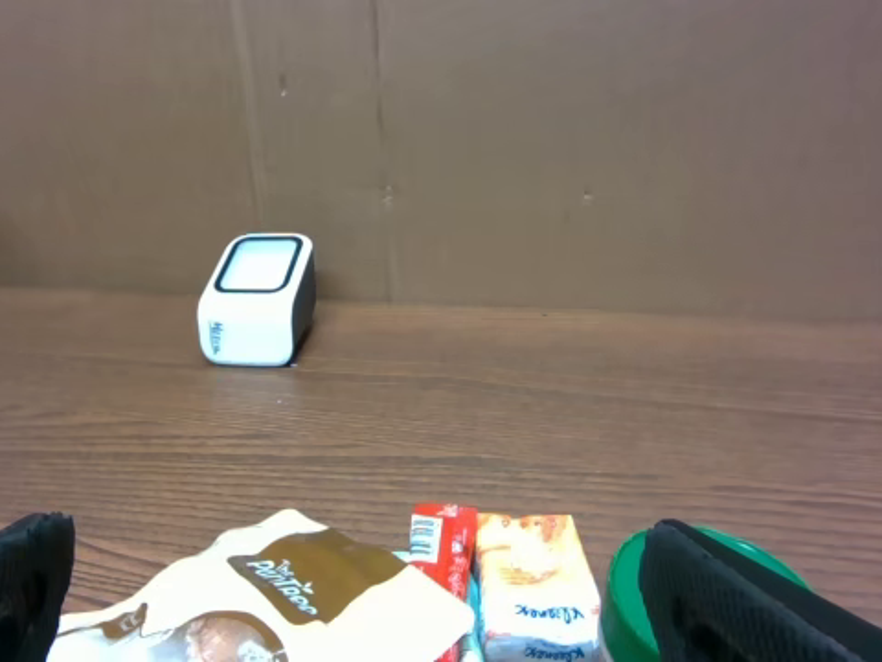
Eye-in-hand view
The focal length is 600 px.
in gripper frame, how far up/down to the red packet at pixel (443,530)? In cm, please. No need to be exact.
The up/down offset of the red packet at pixel (443,530) from the tool axis, in the end effector's frame, is 15 cm down.
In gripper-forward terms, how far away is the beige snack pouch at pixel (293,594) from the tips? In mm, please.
Depth-wise, along the approach, the beige snack pouch at pixel (293,594) lies in front of the fingers by 124 mm.
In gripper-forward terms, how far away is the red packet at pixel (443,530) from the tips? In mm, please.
Depth-wise, along the approach, the red packet at pixel (443,530) lies in front of the fingers by 161 mm.
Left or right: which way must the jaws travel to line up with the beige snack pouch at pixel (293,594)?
Relative to my fingers, the beige snack pouch at pixel (293,594) is on my left.
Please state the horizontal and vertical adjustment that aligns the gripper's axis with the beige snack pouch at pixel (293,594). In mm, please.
Aligning the claw with the beige snack pouch at pixel (293,594) in the gripper's frame takes 31 mm to the left and 151 mm down.
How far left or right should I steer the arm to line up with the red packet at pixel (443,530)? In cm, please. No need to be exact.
Taken left-right from the claw, the red packet at pixel (443,530) is located 4 cm to the right.
